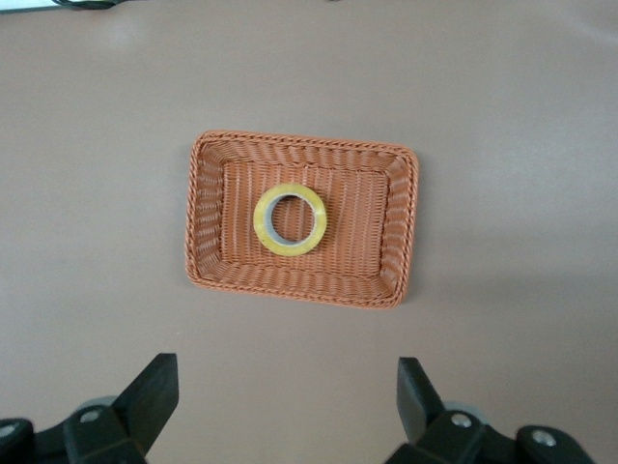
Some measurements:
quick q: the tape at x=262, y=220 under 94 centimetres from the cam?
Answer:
Yes.
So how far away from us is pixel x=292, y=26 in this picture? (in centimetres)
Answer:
60.3 centimetres.
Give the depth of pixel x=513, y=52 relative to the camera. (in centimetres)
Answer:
57.5 centimetres.
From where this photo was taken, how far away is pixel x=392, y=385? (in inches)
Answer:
24.9 inches.
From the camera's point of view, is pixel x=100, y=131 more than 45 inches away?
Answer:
No.
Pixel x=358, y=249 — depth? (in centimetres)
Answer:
61.8 centimetres.
